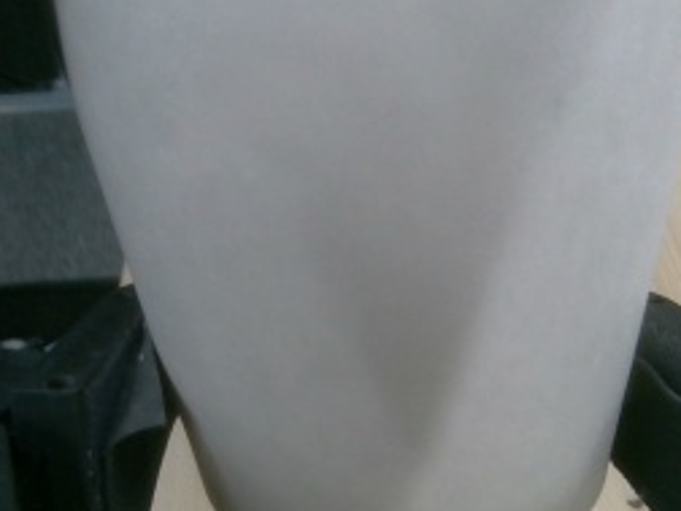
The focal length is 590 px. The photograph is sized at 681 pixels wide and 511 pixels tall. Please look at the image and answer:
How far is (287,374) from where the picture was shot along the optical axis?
0.200ft

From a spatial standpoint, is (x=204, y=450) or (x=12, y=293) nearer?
(x=204, y=450)

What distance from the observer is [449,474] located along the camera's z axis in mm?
66

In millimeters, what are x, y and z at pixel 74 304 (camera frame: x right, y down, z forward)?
(-195, 36, 423)

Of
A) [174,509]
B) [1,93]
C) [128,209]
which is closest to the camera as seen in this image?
[128,209]

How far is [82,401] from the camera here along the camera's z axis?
64mm

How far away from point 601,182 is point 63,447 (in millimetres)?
62

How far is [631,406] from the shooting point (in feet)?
0.27

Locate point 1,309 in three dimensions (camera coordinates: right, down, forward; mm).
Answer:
(-249, 40, 421)

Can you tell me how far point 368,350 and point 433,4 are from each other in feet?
0.10

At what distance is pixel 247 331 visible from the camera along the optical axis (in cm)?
6.0

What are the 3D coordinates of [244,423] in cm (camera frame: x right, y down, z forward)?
(-1.1, 1.9, 6.7)

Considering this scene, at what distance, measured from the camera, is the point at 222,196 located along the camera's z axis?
52 millimetres

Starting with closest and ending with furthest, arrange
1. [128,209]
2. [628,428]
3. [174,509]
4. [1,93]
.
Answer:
[128,209]
[628,428]
[174,509]
[1,93]

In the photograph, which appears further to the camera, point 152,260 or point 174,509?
point 174,509

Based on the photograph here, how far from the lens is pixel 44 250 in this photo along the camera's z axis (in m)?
1.01

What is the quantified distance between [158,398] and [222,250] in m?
0.03

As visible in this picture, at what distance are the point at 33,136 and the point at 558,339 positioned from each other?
131.1 centimetres

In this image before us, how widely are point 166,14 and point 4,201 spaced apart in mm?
1197

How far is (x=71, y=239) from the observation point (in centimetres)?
102.5

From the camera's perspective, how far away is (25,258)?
3.277 ft

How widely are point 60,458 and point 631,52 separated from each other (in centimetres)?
7.0
